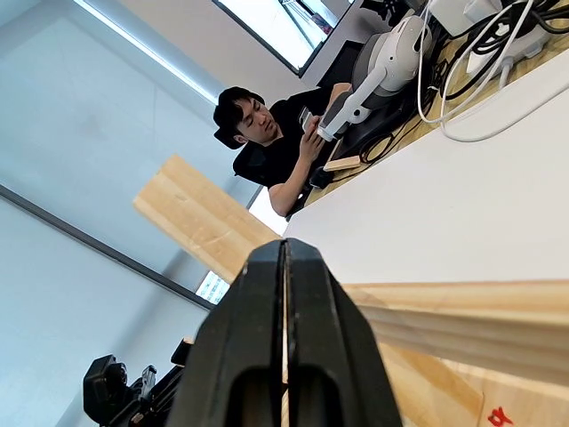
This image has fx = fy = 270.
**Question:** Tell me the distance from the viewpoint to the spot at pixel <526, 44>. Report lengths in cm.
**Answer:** Approximately 31.0 centimeters

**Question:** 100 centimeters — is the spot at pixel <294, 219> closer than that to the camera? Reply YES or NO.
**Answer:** YES

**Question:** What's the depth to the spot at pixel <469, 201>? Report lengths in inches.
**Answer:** Approximately 10.3 inches

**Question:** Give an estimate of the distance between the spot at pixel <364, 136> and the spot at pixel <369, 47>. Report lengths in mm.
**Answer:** Approximately 169 millimeters

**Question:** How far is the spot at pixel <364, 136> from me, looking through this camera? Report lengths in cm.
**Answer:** Approximately 58.9 centimeters

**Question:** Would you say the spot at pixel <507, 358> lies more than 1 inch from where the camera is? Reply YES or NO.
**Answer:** YES

